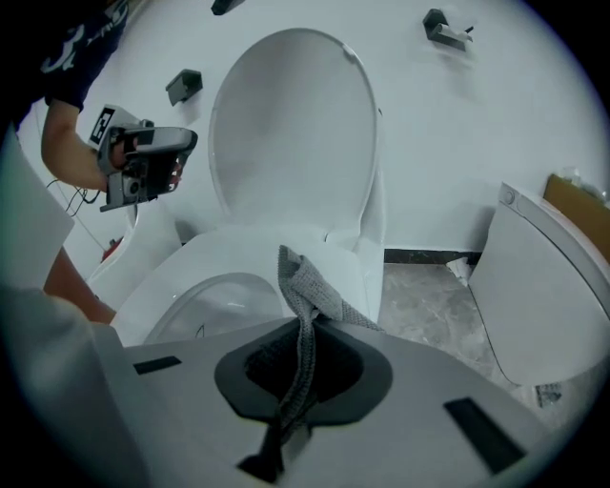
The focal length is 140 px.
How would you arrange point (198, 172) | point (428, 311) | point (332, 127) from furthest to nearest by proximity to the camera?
1. point (198, 172)
2. point (428, 311)
3. point (332, 127)

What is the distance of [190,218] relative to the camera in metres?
0.881

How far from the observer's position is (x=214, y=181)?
0.978 ft

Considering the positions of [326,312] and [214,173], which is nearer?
[326,312]

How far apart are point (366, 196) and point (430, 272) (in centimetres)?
70.3

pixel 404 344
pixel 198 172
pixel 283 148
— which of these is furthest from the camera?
pixel 198 172

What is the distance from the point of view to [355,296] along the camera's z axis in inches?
4.77

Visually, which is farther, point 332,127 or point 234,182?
point 234,182

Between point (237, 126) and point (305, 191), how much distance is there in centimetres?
21.8

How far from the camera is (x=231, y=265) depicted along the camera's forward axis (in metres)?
0.232

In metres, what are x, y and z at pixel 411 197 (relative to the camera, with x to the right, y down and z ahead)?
(0.437, -0.200, 0.522)

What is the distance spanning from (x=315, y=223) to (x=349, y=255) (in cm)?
11.5

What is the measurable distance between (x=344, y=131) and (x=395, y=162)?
0.416 m

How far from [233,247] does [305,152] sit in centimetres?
21.3

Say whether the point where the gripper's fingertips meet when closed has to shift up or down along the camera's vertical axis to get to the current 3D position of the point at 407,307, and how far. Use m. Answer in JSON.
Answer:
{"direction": "down", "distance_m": 0.202}

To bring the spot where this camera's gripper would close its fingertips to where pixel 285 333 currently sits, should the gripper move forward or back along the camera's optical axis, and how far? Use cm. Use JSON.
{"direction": "back", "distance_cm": 2.8}

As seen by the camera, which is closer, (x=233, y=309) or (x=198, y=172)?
(x=233, y=309)

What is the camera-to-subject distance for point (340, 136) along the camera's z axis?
0.199 metres

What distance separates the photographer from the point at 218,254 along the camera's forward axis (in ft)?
0.785

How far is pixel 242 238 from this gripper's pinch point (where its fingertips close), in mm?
190

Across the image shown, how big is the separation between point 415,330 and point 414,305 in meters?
0.111

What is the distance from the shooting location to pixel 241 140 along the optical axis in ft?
0.824

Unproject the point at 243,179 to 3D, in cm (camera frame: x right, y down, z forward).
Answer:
(-14.0, -14.1, 28.2)

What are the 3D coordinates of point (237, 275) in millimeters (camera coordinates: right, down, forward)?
(-128, 57, 244)

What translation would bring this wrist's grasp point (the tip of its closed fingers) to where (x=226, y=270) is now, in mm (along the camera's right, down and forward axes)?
(-136, -9, 124)

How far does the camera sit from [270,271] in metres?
0.205

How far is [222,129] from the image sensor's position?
25.2 cm
